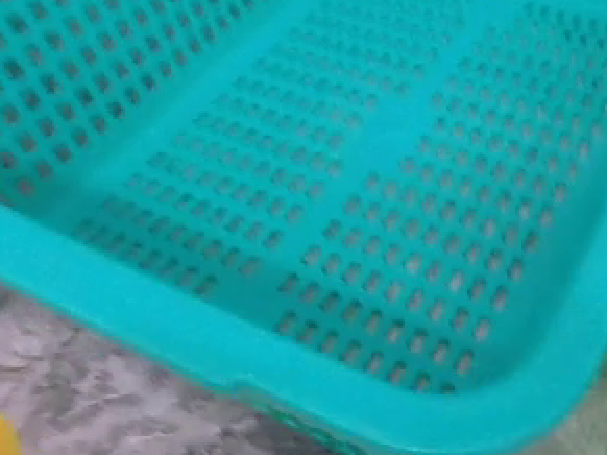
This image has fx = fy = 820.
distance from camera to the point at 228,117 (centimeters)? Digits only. 38.2
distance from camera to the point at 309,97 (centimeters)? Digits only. 38.6
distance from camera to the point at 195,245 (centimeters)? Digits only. 33.2
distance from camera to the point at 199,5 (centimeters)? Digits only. 39.1
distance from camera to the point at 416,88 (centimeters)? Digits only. 38.2
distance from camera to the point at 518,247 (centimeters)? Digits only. 31.1
